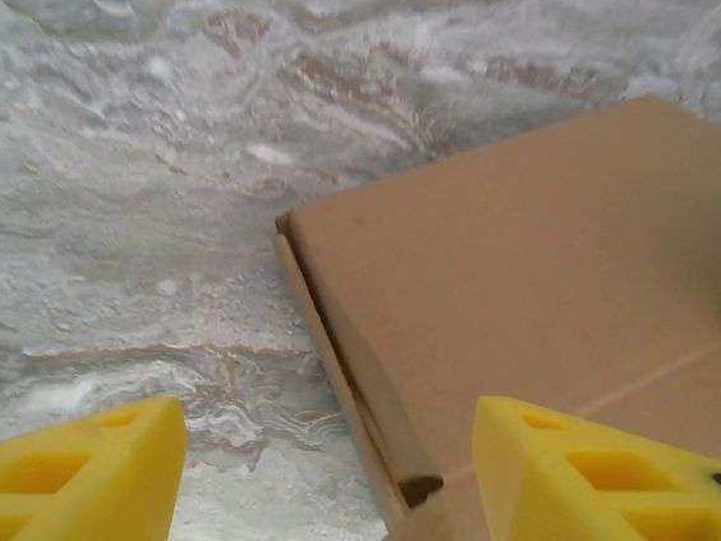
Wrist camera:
[INFO] fingertip-to-paper box at (518, 262) distance: 18 centimetres
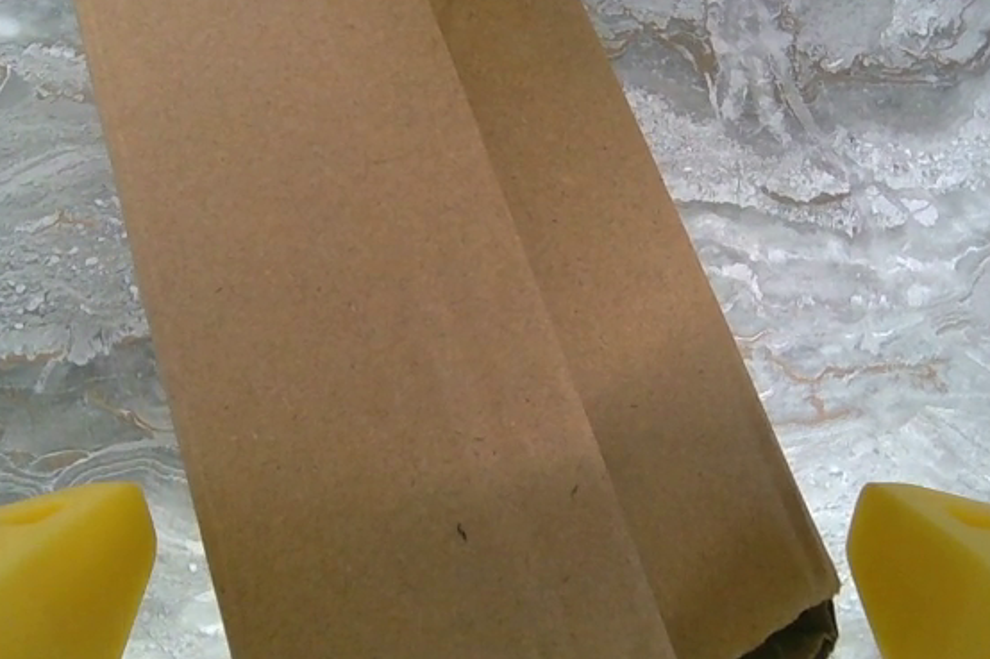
[INFO] fingertip-to-paper box at (429, 295) distance: 3 centimetres
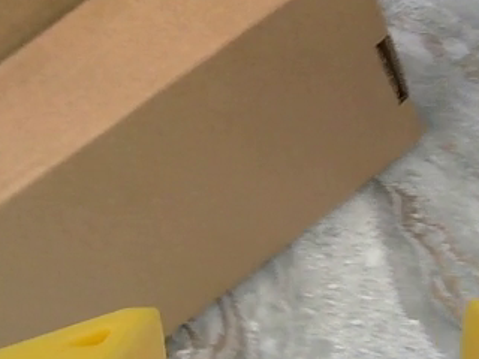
[INFO] fingertip-to-box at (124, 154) distance: 12 centimetres
